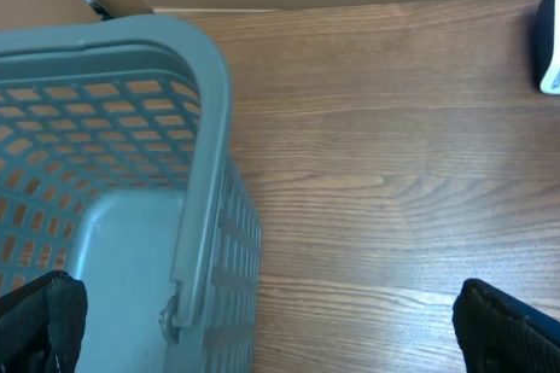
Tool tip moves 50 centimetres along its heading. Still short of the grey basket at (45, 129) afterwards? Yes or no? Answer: no
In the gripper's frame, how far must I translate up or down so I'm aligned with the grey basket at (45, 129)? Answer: down: 6.3 centimetres
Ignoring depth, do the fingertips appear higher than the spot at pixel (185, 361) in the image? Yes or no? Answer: yes
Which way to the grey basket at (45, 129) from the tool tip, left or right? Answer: left
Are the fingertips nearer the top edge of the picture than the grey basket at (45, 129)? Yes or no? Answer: no
